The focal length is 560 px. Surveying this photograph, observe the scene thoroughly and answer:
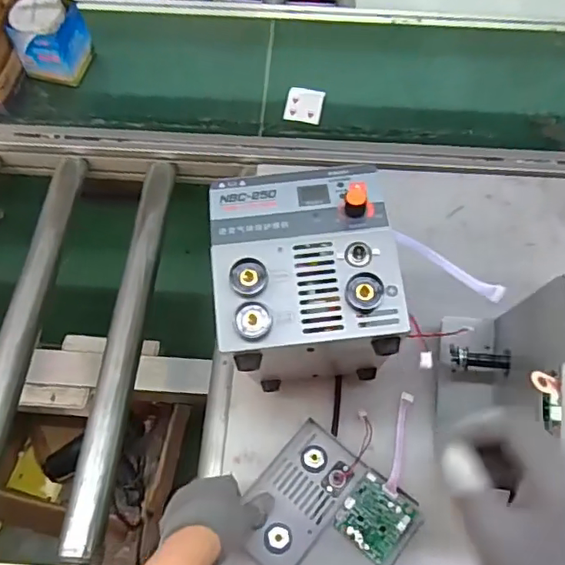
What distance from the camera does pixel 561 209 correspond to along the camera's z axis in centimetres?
84.0

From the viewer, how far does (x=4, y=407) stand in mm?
727

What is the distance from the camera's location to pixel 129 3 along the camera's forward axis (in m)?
1.024

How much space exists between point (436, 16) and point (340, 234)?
0.766 m

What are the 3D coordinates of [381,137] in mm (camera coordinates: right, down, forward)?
(163, -238, 918)

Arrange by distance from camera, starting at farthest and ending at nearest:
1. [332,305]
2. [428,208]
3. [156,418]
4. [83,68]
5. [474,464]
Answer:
[156,418] > [83,68] > [428,208] > [332,305] > [474,464]

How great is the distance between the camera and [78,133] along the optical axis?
932 millimetres

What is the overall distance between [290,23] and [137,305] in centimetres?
60.2

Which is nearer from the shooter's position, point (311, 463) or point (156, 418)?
point (311, 463)

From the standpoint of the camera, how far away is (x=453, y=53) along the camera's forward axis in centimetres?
103.7

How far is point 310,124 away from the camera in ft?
3.042

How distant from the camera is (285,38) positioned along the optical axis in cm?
103.3

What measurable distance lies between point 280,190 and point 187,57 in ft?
2.137

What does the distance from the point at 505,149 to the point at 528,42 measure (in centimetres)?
24.9

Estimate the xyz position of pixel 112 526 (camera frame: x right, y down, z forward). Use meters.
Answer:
(-0.339, 0.486, 1.116)

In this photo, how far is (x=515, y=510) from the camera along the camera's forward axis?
307mm

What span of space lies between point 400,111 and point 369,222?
49.9 cm

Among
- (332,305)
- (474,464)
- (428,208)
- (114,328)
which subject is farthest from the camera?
(428,208)

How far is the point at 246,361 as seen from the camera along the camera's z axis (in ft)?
1.580

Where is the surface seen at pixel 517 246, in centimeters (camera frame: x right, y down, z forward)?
(34.9, -5.4, 82.6)

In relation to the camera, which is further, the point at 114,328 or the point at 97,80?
the point at 97,80

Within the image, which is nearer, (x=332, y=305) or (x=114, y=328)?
(x=332, y=305)

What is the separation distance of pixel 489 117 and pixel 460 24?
23.0 centimetres
